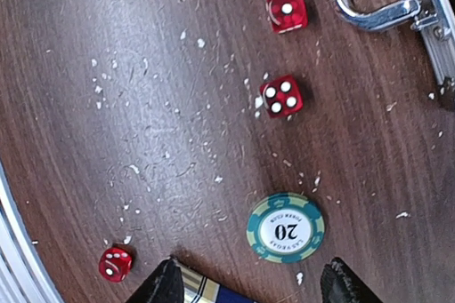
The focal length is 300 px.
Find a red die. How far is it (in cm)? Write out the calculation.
Pixel: (284, 6)
Opposite edges: (269, 15), (305, 7)
Span in pixels = sqrt((305 - 269)**2 + (15 - 7)**2) = 37 px
Actual span ~ 1.6 cm
Distance from the camera = focal length * actual span / span in pixels = 300 * 1.6 / 37 = 13.0 cm
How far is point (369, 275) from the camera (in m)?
0.152
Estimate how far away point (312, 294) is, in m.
0.156
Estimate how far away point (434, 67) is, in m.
0.131
